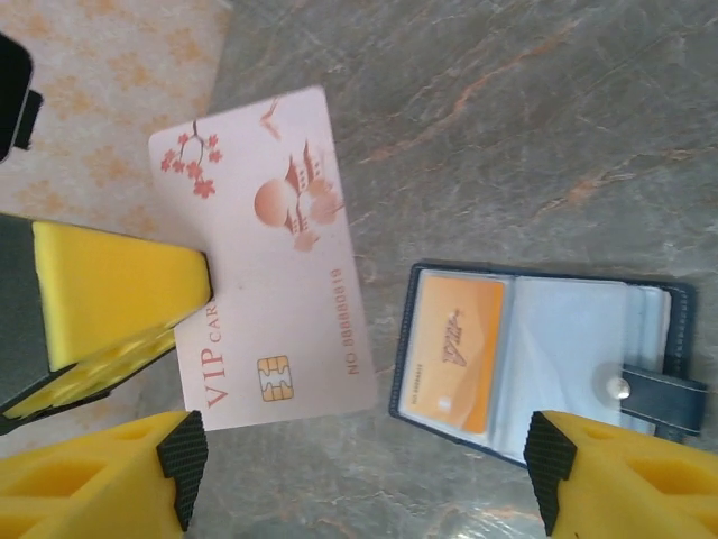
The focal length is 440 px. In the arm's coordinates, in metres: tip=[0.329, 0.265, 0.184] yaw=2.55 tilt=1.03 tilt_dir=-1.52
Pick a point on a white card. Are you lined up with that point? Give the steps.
White card: at (277, 350)
Spot straight below the gripper: (606, 415)
Offset right in the picture ≈ -0.029 m
Offset up in the picture ≈ 0.019 m
Picture right, in the arm's axes = (cos(yaw), sin(yaw)) = (cos(2.55), sin(2.55)) = (-0.830, 0.558)
Picture up, in the arm's axes = (-sin(yaw), cos(yaw)) = (-0.558, -0.830)
Move = offset right * picture right + offset up * picture up = -0.029 * (-0.830, 0.558) + 0.019 * (-0.558, -0.830) = (0.013, -0.032) m
Target = tip + move = (0.329, 0.265) + (0.013, -0.032) = (0.342, 0.233) m
Distance to move = sqrt(0.013^2 + (-0.032)^2) = 0.035 m
Lined up (within 0.02 m)? 0.035 >= 0.02, so no
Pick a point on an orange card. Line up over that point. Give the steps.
Orange card: at (457, 311)
Spot straight below the gripper: (606, 415)
Offset right in the picture ≈ -0.076 m
Offset up in the picture ≈ 0.059 m
Picture right, in the arm's axes = (cos(yaw), sin(yaw)) = (cos(2.55), sin(2.55)) = (-0.830, 0.558)
Picture up, in the arm's axes = (-sin(yaw), cos(yaw)) = (-0.558, -0.830)
Move = offset right * picture right + offset up * picture up = -0.076 * (-0.830, 0.558) + 0.059 * (-0.558, -0.830) = (0.030, -0.091) m
Target = tip + move = (0.329, 0.265) + (0.030, -0.091) = (0.359, 0.174) m
Distance to move = sqrt(0.030^2 + (-0.091)^2) = 0.096 m
Lined up to begin with (within 0.02 m)? 0.096 >= 0.02, so no
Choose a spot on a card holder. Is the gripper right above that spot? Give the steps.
Card holder: at (614, 325)
Spot straight below the gripper: (606, 415)
Offset right in the picture ≈ 0.009 m
Offset up in the picture ≈ 0.040 m
Picture right, in the arm's axes = (cos(yaw), sin(yaw)) = (cos(2.55), sin(2.55)) = (-0.830, 0.558)
Picture up, in the arm's axes = (-sin(yaw), cos(yaw)) = (-0.558, -0.830)
Move = offset right * picture right + offset up * picture up = 0.009 * (-0.830, 0.558) + 0.040 * (-0.558, -0.830) = (-0.030, -0.028) m
Target = tip + move = (0.329, 0.265) + (-0.030, -0.028) = (0.299, 0.237) m
Distance to move = sqrt((-0.030)^2 + (-0.028)^2) = 0.041 m
Lined up (within 0.02 m)? 0.041 >= 0.02, so no
